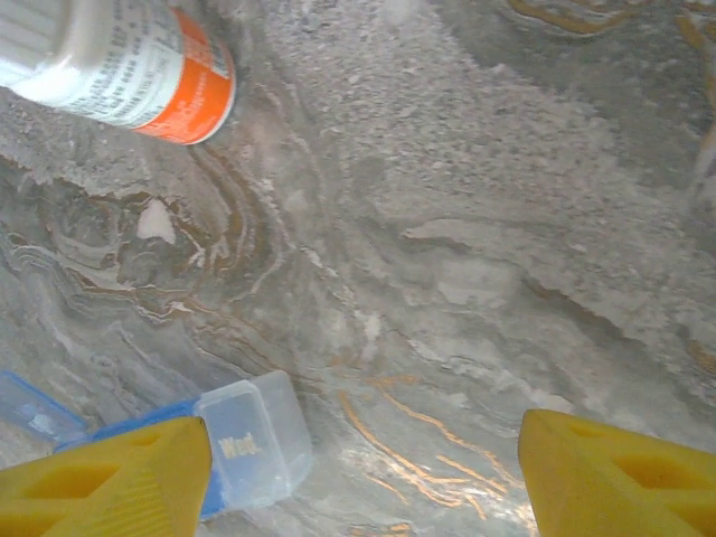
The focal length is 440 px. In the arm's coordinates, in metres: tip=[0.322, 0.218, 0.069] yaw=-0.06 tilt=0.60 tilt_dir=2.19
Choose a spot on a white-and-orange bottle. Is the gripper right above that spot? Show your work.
White-and-orange bottle: at (134, 56)
Going straight down, the gripper lands at: (428, 379)
Error right in the picture ≈ -0.069 m
Error up in the picture ≈ 0.098 m
Picture right, in the arm's axes = (cos(yaw), sin(yaw)) = (cos(-0.06), sin(-0.06)) = (0.998, -0.060)
Picture up, in the arm's axes = (-sin(yaw), cos(yaw)) = (0.060, 0.998)
Move = error right × picture right + error up × picture up = -0.069 × (0.998, -0.060) + 0.098 × (0.060, 0.998) = (-0.063, 0.102) m
Target = tip + move = (0.322, 0.218) + (-0.063, 0.102) = (0.259, 0.320) m
Distance to move = √((-0.063)² + 0.102²) = 0.120 m
Lined up (within 0.02 m)? 0.120 ≥ 0.02, so no
